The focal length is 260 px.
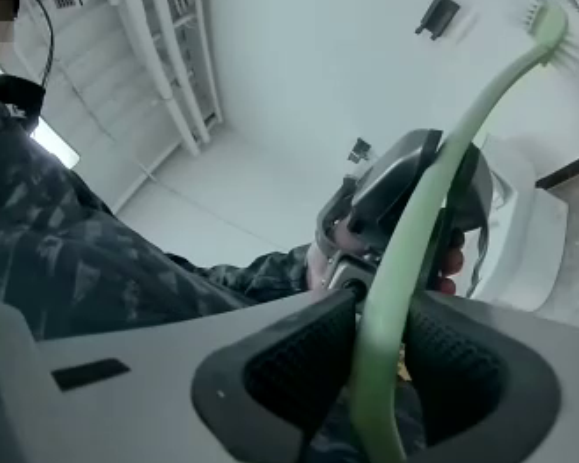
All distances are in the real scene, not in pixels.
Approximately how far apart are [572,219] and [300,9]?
5.939 ft

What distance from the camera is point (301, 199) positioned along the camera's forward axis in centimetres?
316.3

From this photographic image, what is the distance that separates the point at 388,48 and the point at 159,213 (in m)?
3.28

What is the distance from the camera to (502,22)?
557 mm

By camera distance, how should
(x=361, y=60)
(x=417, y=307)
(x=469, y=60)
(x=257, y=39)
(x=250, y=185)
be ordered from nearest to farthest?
(x=417, y=307) → (x=469, y=60) → (x=361, y=60) → (x=257, y=39) → (x=250, y=185)

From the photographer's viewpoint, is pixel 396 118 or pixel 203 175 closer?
pixel 396 118

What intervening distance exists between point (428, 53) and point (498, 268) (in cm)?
101.5

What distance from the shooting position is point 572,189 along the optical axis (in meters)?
0.82

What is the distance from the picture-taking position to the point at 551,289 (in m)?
0.84

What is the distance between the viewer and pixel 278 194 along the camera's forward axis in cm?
321.4

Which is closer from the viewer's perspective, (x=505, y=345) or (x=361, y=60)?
(x=505, y=345)

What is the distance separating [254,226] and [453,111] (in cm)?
257.0

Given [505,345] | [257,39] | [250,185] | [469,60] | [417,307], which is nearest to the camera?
[505,345]

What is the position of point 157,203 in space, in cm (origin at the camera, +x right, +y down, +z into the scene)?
(-168.2, -29.9, 347.7)

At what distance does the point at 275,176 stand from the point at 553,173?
110.22 inches

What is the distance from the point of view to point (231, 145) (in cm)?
334.7

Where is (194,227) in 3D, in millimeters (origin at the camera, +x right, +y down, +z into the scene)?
(-1141, -21, 3373)

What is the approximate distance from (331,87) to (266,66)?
57.4 centimetres

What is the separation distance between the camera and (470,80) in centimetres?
84.4

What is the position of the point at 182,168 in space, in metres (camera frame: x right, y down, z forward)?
(-1.393, -0.750, 3.457)

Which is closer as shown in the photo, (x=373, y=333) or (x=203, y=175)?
(x=373, y=333)

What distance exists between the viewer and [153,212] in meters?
3.47

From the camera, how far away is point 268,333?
0.275 ft
